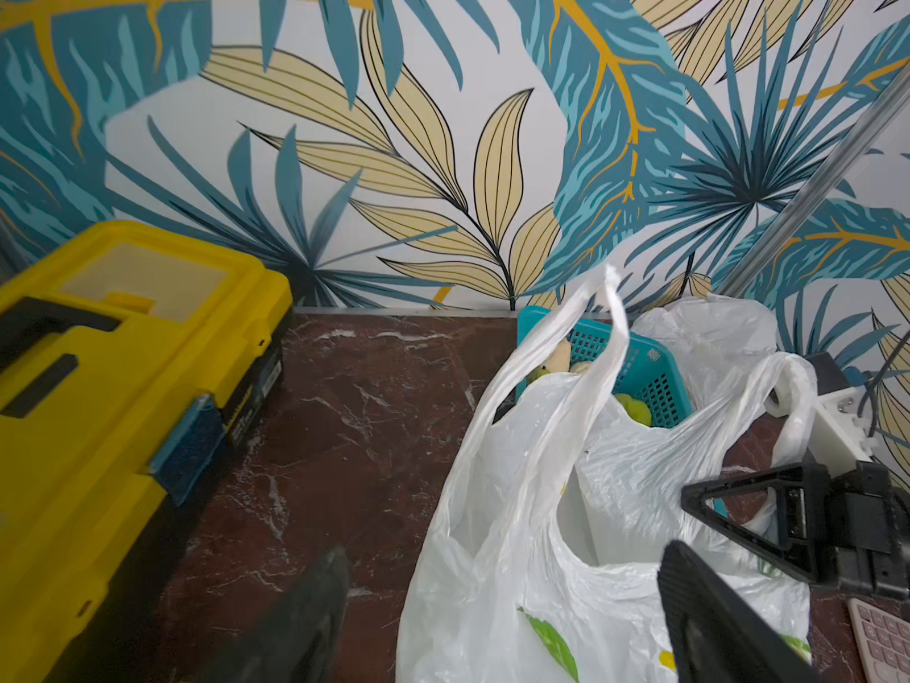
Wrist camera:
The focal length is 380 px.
Say whether the yellow toolbox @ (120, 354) is less than 700 mm from the pincer tips. Yes.
